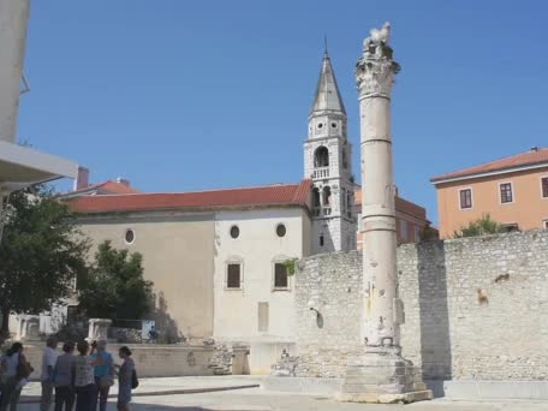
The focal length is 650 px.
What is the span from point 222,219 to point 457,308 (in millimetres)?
24430

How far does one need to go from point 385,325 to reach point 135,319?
83.7 ft

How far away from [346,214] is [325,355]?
29.9 meters

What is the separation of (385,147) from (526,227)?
2048cm

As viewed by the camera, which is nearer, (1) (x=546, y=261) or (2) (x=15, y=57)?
(2) (x=15, y=57)

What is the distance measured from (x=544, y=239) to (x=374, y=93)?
5834mm

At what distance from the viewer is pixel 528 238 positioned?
16.5 metres

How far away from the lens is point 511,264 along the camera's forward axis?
16.6m

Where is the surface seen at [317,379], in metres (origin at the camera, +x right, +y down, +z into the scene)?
(1.29, 5.09, 18.93)

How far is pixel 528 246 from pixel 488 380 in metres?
3.56

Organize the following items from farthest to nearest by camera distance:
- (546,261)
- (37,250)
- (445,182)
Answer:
(445,182), (37,250), (546,261)

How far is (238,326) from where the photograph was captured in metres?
38.1

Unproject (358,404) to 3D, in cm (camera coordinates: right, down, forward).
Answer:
(191, 448, 1451)

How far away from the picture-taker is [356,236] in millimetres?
51407

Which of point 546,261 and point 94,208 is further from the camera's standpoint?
point 94,208

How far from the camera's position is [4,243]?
84.9ft

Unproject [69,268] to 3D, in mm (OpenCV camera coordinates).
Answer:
(-9463, 2918, 30331)

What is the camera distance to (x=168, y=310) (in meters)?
39.3

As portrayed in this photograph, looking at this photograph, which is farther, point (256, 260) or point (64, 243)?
point (256, 260)

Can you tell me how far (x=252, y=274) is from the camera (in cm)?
3889

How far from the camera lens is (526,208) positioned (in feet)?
114

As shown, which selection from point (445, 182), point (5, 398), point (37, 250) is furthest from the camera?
point (445, 182)

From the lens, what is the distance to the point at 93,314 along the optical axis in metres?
37.0
